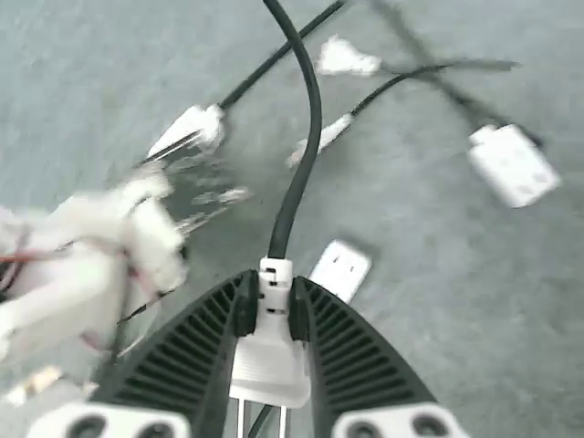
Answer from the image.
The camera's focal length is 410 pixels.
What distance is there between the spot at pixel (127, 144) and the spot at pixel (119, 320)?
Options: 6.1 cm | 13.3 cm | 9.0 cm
13.3 cm

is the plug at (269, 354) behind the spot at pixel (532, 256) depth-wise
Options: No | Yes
No

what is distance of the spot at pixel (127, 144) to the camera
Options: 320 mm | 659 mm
320 mm

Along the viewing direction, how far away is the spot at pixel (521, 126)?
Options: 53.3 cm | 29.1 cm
29.1 cm

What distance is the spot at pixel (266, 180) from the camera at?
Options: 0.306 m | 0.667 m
0.306 m

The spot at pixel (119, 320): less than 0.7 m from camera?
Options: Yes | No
Yes

